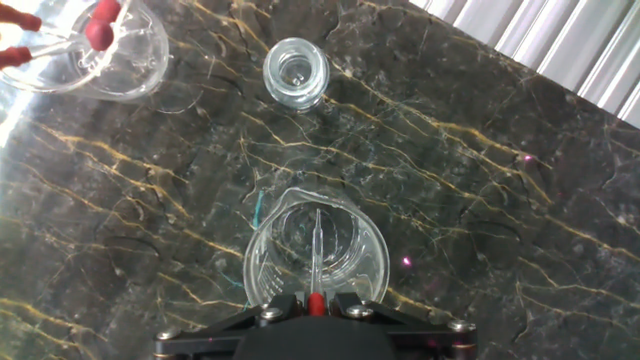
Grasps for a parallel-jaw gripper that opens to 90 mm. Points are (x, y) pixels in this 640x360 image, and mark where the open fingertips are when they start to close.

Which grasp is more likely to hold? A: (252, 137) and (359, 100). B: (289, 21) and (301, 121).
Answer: B

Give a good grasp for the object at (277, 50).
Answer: [[249, 83], [337, 63]]

